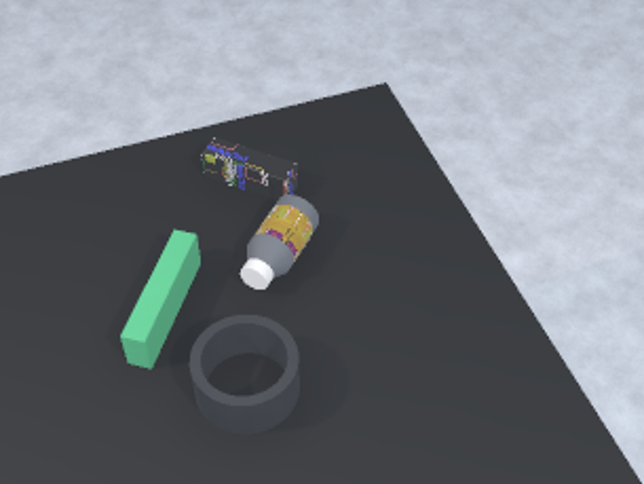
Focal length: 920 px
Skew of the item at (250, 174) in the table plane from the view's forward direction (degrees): 66
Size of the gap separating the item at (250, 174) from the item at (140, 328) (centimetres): 10.9
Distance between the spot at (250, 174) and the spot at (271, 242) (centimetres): 11.6
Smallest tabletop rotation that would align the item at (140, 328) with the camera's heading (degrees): 15
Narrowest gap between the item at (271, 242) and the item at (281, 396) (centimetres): 5.5
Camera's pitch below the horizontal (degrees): 49
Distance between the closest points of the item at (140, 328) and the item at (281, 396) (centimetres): 4.4
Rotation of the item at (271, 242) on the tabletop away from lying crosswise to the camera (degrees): 65
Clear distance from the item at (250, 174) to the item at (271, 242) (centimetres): 2.5
